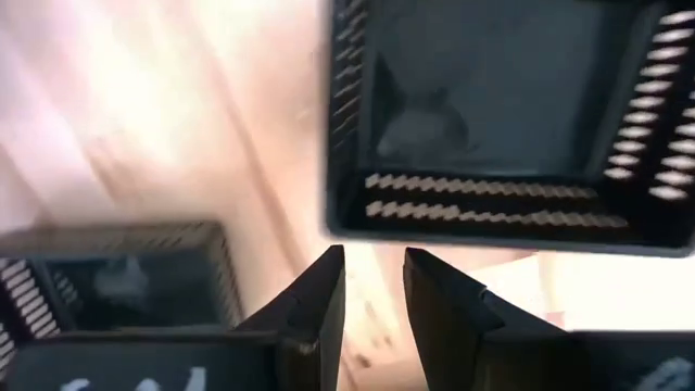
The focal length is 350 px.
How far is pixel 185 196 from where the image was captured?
205 mm

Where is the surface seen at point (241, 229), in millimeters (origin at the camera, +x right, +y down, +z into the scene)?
(-64, 20, 213)

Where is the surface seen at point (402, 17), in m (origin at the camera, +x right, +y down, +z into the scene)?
(0.026, -0.084, 0.164)

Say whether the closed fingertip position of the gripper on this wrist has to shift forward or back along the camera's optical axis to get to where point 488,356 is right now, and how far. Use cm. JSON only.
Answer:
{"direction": "back", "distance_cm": 5.1}

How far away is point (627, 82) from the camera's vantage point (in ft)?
0.563

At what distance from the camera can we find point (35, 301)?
0.730 ft

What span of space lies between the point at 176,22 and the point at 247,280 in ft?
0.499

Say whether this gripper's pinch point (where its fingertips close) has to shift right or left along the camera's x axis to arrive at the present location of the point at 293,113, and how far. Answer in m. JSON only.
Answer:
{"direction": "left", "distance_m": 0.039}

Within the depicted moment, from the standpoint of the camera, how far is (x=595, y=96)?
175mm

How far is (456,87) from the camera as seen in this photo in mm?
176

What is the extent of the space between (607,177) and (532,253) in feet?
0.191

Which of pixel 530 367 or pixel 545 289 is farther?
pixel 545 289

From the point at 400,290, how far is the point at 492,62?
0.143m

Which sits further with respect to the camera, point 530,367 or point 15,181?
point 15,181

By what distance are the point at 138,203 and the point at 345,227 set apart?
5.43 inches

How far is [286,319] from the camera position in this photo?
2.39 inches

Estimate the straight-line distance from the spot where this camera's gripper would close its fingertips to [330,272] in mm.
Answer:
29

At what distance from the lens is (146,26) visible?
0.558 ft

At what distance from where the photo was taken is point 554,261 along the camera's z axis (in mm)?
213

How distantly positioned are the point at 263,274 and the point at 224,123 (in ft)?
0.320

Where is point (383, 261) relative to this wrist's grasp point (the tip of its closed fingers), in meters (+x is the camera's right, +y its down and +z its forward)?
(0.012, 0.021, 0.110)

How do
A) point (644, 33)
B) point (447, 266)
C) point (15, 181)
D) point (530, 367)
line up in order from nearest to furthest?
point (530, 367)
point (447, 266)
point (644, 33)
point (15, 181)

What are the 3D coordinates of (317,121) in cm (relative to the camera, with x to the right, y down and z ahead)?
(-1.6, -4.0, 18.7)

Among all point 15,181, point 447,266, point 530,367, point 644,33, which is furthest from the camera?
point 15,181

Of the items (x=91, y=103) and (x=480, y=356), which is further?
(x=91, y=103)

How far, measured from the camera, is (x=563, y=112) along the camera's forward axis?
178mm

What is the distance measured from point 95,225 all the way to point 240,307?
0.103m
